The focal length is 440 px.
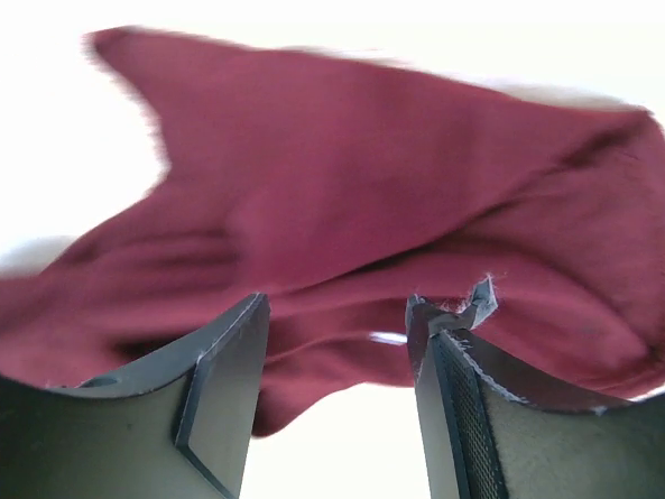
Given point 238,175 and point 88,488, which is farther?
point 238,175

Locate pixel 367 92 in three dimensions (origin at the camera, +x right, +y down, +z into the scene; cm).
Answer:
(1.5, -6.6, 18.3)

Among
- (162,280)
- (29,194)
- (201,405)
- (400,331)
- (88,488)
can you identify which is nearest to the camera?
(88,488)

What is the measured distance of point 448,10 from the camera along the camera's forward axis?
0.558 feet

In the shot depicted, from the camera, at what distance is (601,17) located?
0.508 feet

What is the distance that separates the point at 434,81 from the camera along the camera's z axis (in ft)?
0.577

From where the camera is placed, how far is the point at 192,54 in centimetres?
20.4

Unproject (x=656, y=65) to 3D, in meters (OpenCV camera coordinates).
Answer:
(0.117, -0.066, 0.154)

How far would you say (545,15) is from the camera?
16.0 centimetres

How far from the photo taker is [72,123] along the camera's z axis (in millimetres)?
248

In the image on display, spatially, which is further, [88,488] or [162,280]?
[162,280]

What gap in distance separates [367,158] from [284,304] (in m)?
0.076

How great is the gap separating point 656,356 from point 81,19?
1.028ft

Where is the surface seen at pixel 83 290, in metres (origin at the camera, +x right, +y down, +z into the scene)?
(-0.140, 0.023, 0.248)

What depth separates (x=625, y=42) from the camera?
155mm

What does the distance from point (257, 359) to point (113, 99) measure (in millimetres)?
178

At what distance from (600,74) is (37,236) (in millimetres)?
325

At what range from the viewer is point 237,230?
8.52 inches

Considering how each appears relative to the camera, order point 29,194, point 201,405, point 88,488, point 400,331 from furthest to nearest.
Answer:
point 29,194
point 400,331
point 201,405
point 88,488

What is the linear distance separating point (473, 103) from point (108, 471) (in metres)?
0.167

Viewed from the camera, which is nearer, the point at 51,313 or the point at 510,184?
the point at 510,184

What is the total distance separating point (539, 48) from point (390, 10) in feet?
0.198

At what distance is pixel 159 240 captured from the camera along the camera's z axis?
0.240m
